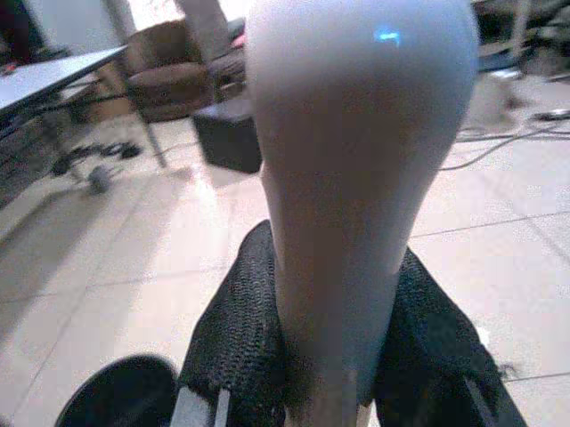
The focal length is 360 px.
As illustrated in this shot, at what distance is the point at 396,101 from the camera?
0.157 feet

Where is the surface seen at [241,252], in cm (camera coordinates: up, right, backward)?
(-0.9, -1.1, -8.7)

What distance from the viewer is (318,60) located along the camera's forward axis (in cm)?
4.7

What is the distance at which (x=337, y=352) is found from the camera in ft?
0.191

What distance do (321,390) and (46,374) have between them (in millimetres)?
1208

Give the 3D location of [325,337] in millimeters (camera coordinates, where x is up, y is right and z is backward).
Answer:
(-19, 6, -57)

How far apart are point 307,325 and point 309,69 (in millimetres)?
37

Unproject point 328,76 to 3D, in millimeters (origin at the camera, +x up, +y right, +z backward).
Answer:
(18, 5, -47)

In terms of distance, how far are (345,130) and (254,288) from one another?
30 millimetres

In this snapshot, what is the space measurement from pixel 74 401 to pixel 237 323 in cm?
78.1

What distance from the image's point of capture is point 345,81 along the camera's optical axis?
0.154 feet

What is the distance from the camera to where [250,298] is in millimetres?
60

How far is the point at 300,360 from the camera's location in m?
0.062

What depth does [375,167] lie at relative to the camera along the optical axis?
2.08 inches

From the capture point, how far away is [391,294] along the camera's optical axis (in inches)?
2.25

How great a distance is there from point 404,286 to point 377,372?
0.054 ft

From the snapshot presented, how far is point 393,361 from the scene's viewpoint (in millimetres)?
61
